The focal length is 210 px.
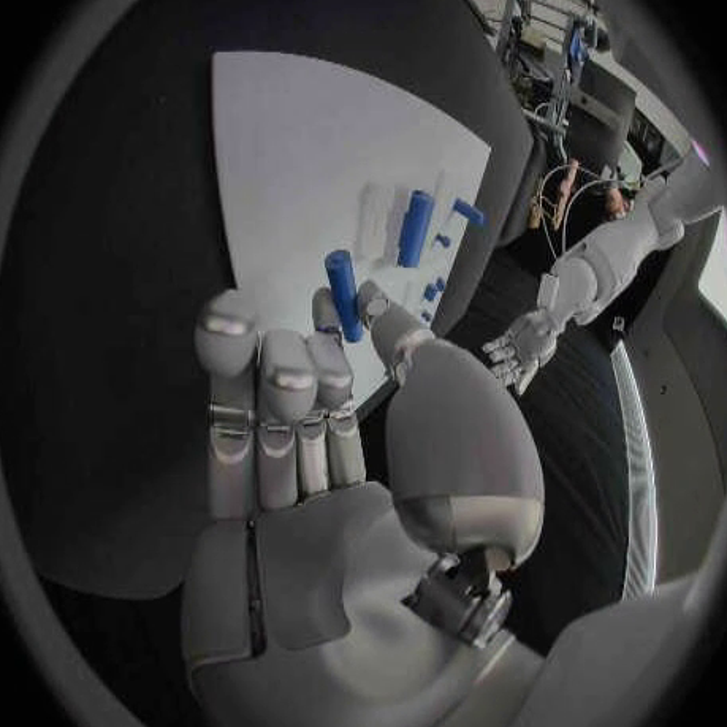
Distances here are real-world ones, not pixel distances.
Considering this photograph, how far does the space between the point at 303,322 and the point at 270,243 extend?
69 mm

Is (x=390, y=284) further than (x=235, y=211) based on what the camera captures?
Yes

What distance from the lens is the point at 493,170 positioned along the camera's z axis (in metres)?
0.294

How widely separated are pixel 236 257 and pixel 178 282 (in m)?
0.038

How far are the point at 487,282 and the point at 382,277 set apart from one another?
6.305 feet

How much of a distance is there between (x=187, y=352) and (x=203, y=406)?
0.161 ft

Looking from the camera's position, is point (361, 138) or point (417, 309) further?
point (417, 309)

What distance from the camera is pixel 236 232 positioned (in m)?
0.101

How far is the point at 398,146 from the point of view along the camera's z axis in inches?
5.65

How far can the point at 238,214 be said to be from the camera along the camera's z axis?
9.6 cm

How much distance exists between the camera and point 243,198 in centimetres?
9.3

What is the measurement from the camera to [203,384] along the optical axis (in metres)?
0.137

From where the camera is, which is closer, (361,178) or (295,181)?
(295,181)

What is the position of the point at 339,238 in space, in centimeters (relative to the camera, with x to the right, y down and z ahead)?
(-1.9, -8.2, 16.1)

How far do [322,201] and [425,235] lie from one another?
106mm

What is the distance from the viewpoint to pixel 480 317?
1417mm

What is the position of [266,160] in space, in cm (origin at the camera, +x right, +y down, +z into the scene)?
(-5.4, -9.1, 9.1)

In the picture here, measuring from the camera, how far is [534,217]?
3.904ft

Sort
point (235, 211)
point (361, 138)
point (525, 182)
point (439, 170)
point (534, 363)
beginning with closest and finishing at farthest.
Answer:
point (235, 211)
point (361, 138)
point (439, 170)
point (534, 363)
point (525, 182)

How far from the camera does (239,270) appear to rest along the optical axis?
4.55 inches

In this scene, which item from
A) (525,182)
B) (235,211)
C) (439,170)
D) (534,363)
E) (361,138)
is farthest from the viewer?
(525,182)

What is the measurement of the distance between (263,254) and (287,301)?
1.60 inches

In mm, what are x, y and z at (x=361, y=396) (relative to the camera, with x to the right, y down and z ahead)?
(-2, 49, 385)
